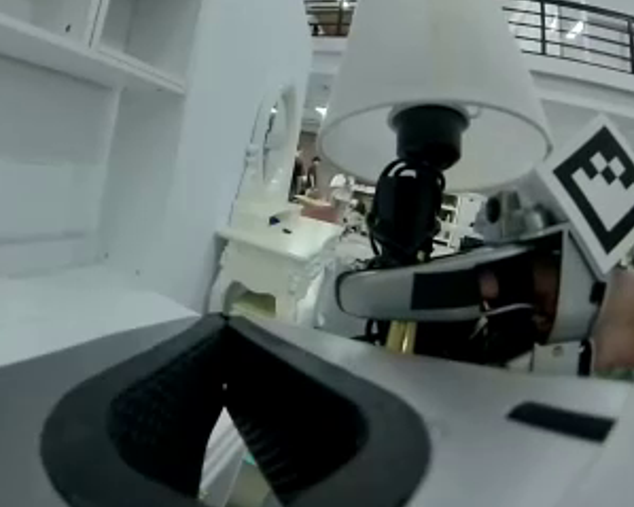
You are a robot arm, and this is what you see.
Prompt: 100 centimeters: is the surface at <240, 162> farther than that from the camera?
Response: Yes.

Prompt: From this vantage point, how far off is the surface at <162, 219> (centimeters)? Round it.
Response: Estimated at 72 centimeters.

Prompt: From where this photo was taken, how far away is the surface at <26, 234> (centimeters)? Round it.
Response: Maybe 56 centimeters.

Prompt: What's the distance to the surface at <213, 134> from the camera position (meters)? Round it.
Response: Depth: 1.19 meters.

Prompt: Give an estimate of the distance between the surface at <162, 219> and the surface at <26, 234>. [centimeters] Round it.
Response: They're about 34 centimeters apart.

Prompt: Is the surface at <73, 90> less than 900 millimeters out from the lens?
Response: Yes.

